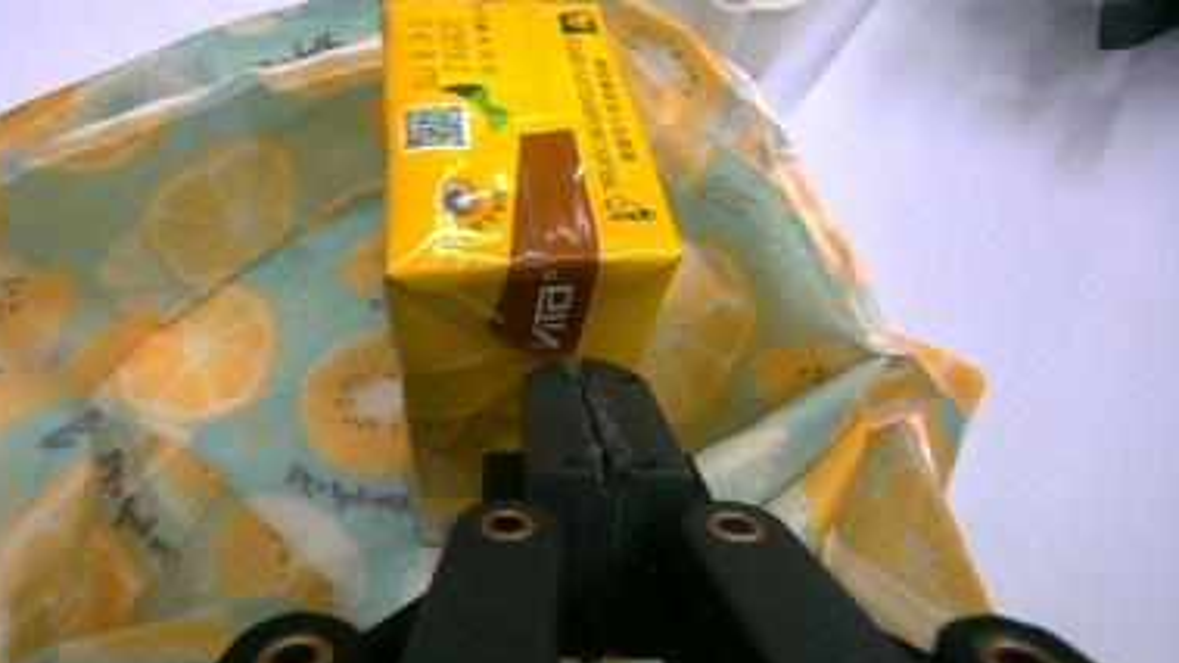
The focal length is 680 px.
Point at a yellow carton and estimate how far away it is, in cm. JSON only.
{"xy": [530, 231], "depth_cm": 9.1}
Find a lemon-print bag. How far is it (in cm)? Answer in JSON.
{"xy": [132, 427], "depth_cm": 16.4}
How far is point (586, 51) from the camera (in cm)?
11.2
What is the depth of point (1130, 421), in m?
0.214
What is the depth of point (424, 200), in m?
0.092
